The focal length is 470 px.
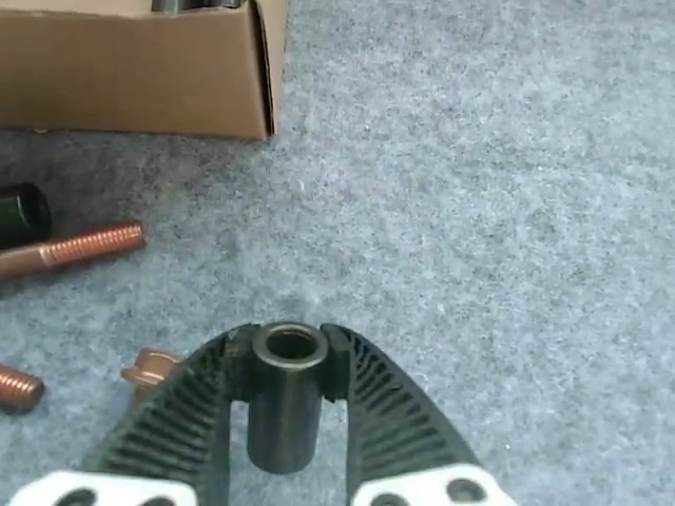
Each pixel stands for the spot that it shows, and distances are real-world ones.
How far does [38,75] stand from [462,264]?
146 millimetres

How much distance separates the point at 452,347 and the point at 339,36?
131 millimetres

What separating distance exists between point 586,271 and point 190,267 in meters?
0.138

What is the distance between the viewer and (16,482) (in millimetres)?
137

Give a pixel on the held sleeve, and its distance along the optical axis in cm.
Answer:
(284, 423), 11.1 cm

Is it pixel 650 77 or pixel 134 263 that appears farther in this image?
pixel 650 77

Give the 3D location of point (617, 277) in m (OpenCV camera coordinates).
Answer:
(0.095, 0.009, 0.168)

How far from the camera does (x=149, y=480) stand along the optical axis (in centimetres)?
7.5

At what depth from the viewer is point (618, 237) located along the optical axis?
173mm

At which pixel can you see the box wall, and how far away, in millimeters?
[138,89], 147 millimeters

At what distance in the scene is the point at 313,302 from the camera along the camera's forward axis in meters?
0.159

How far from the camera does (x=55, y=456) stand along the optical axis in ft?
0.458

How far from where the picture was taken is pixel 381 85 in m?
0.188

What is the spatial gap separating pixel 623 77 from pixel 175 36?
175 mm

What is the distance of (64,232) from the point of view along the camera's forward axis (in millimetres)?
162

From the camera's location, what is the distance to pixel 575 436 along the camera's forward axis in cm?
15.0

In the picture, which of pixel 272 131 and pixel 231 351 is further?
pixel 272 131

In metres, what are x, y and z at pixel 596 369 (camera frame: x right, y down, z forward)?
(0.083, 0.039, 0.158)

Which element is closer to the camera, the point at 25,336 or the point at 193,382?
the point at 193,382
